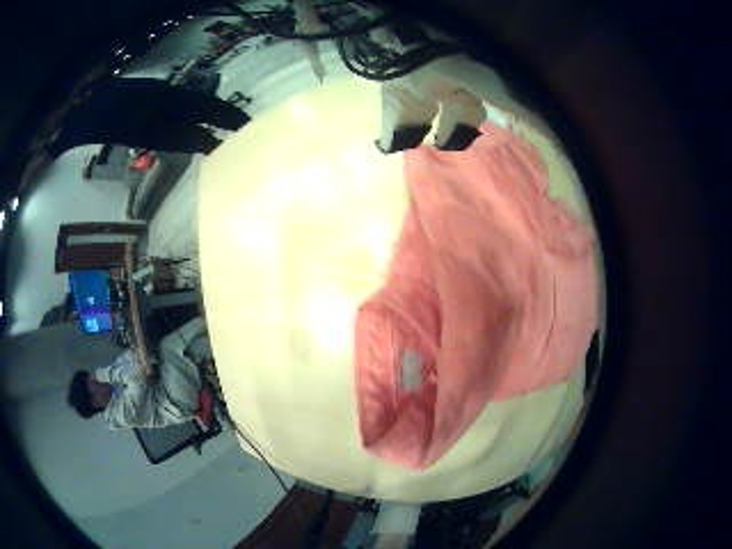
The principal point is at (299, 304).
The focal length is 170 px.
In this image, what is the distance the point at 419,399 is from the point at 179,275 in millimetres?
2502

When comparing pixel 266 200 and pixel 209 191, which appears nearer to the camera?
pixel 266 200

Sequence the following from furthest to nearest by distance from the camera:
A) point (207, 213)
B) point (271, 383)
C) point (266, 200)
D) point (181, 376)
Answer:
point (181, 376) → point (207, 213) → point (271, 383) → point (266, 200)

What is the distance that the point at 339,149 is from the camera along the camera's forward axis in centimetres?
16.0

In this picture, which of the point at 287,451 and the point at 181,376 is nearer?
the point at 287,451

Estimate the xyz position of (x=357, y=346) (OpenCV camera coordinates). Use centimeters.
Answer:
(5.7, 4.1, 15.8)

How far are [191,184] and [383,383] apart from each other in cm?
276.3

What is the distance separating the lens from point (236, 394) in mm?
329

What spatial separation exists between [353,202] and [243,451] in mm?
2178

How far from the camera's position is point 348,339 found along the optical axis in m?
0.192

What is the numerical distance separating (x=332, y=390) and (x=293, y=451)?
0.640ft

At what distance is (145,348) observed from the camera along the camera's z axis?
0.696 meters

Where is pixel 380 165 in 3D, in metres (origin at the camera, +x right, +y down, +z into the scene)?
(0.089, -0.152, 0.143)

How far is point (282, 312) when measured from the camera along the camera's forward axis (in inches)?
9.25

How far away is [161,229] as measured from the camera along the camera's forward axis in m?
2.375

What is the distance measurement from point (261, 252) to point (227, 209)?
123mm

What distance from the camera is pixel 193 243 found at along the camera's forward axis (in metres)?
1.733

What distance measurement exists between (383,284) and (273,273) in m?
0.142

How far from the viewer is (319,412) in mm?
228

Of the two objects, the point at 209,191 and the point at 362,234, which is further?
the point at 209,191

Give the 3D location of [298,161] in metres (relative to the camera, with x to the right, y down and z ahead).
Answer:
(-0.001, -0.194, 0.189)

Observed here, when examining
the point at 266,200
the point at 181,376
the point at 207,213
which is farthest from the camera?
the point at 181,376

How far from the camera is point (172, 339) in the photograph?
0.863m
